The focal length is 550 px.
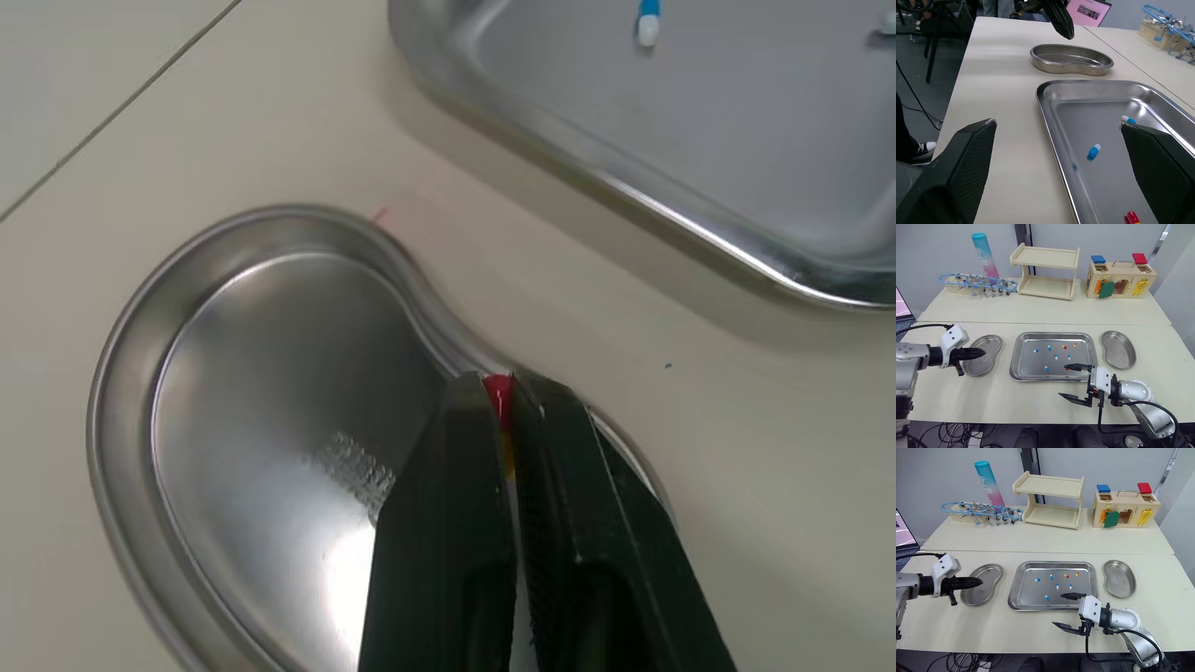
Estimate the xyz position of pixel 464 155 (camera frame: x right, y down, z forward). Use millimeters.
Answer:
(4, -65, 197)

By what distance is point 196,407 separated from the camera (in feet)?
0.574

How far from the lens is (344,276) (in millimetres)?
177

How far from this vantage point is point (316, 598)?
0.502 feet

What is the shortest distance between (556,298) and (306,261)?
3.21 inches

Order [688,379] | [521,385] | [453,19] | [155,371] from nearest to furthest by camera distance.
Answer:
[521,385] → [688,379] → [155,371] → [453,19]

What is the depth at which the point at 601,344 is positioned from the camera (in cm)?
16.6

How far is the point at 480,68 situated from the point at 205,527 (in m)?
0.185

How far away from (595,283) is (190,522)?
144 mm

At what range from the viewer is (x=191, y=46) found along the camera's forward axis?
9.39 inches

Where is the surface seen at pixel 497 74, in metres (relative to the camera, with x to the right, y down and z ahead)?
(0.017, -0.099, 0.206)

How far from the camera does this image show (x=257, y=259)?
18.4 centimetres

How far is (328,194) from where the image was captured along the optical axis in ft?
0.646

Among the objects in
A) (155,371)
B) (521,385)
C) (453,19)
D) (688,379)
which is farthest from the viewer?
(453,19)

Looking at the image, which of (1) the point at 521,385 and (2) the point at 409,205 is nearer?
(1) the point at 521,385

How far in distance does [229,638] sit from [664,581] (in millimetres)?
133

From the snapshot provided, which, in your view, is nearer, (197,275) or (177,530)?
(177,530)

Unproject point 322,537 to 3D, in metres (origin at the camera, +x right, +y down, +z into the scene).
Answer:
(-0.038, 0.058, 0.158)

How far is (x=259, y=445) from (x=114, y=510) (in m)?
0.045

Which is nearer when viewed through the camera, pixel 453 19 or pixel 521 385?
pixel 521 385

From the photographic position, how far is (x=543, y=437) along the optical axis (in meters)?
0.072

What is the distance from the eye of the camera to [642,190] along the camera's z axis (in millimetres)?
156

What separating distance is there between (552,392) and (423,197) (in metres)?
0.124
